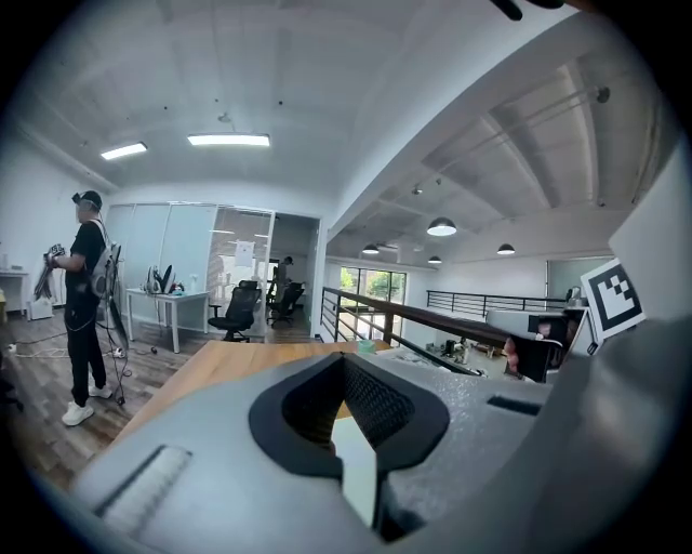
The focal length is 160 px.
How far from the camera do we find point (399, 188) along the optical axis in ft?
11.925

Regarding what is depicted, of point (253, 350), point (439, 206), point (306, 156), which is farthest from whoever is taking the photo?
point (439, 206)

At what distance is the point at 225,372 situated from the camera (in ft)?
1.584

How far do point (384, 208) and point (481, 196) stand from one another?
273.6cm

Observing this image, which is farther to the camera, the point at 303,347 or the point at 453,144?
the point at 453,144

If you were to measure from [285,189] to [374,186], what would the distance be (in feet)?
6.818

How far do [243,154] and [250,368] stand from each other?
378.1 centimetres

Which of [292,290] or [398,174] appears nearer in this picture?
[398,174]

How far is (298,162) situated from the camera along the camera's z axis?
9.567ft

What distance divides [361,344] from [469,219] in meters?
5.902

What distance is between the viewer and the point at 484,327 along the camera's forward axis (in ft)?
1.745

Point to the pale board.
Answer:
(360, 460)

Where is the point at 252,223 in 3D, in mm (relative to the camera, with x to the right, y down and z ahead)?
(-1679, -929, 2673)

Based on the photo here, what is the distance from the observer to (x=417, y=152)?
39.50 inches

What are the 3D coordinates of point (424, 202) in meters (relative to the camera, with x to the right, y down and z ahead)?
(2.220, -1.987, 4.049)

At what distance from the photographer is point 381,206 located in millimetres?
4405

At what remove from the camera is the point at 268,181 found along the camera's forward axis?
275.1 cm

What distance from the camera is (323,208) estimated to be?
121.65 inches
